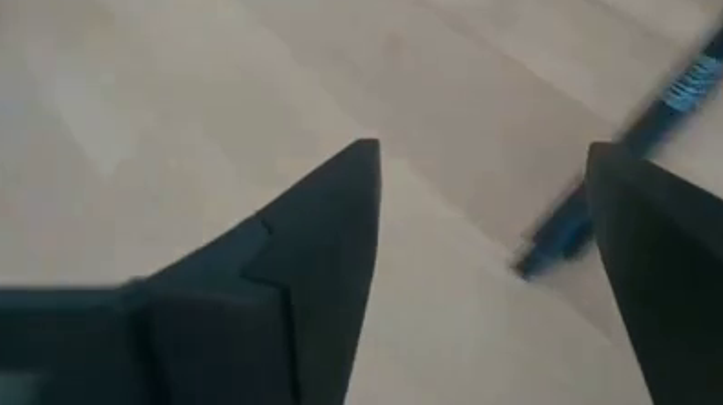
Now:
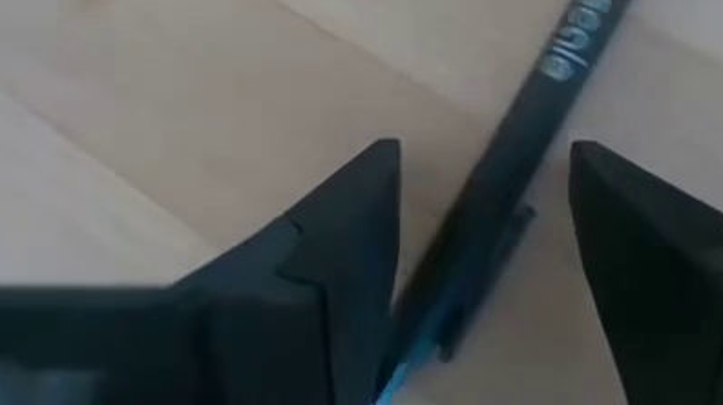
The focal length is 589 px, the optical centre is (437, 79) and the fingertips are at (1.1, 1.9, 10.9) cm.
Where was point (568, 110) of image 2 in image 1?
[683, 133]
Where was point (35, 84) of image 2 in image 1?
[357, 102]
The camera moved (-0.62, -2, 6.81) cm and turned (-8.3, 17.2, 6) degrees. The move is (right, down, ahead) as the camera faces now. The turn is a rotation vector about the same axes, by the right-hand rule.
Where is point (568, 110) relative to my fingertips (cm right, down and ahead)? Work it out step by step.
Same point in image 1: (683, 133)
Lens distortion: small
With the camera's turn undone = (683, 133) rotated by (8.3, -17.2, -6) degrees = (493, 31)
Shift in y = 31 - 110 = -79 px
Pixels from centre = 31 - 79 = -48 px
Depth = (focal length * move down - pixels from centre * move ahead) / shift = (589 * (-2) - (-48) * 6.81) / (-79) = (-1178 - (-326.88)) / (-79) = -851.12 / (-79) = 10.8 cm
Right of the camera = (x - centre x) * depth / focal length = (568 - 437) * 10.8 / 589 = 2.4 cm
Down from the camera = (y - centre y) * depth / focal length = (110 - 79) * 10.8 / 589 = 0.6 cm
From the fingertips = (right, down, depth) - fingertips = (2.4, 0.6, 10.8) - (1.1, 1.9, 10.9) = (1.3, -1.3, -0.1) cm
Is that point where the fingertips would close? maybe
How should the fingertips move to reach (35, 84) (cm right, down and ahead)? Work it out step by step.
Same point in image 1: (357, 102)
Lens distortion: small
With the camera's turn undone = (357, 102) rotated by (8.3, -17.2, -6) degrees = (161, 33)
Shift in x = 161 - 35 = 126 px
Pixels from centre = 161 - 437 = -276 px
Depth = (focal length * move right - pixels from centre * move ahead) / shift = (589 * (-0.62) - (-276) * 6.81) / 126 = (-365.18 - (-1879.56)) / 126 = 1514.38 / 126 = 12.0 cm
Right of the camera = (x - centre x) * depth / focal length = (35 - 437) * 12.0 / 589 = -8.2 cm
Down from the camera = (y - centre y) * depth / focal length = (84 - 79) * 12.0 / 589 = 0.1 cm
From the fingertips = (right, down, depth) - fingertips = (-8.2, 0.1, 12.0) - (1.1, 1.9, 10.9) = (-9.3, -1.8, 1.1) cm
Is that point where the fingertips would close? no
